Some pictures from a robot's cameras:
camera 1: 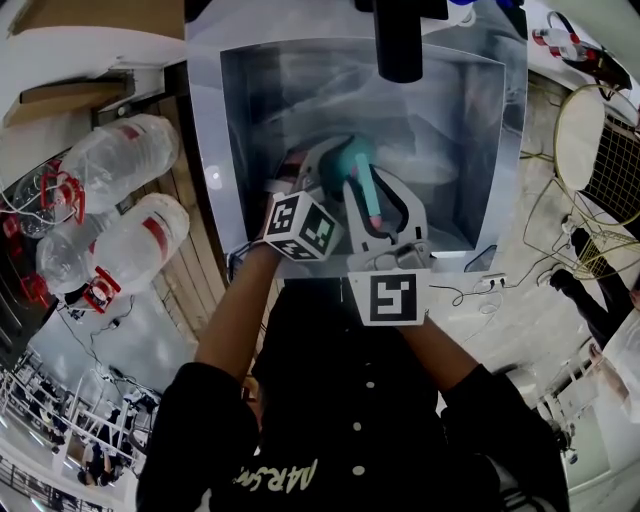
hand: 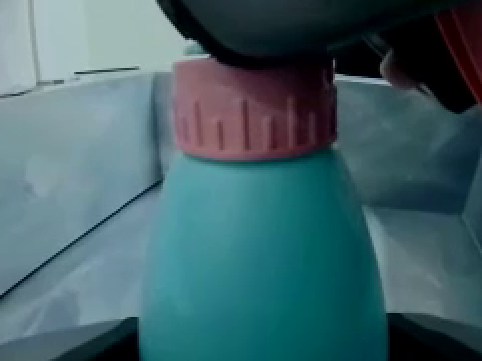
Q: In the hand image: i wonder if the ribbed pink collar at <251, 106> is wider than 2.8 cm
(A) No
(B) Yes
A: A
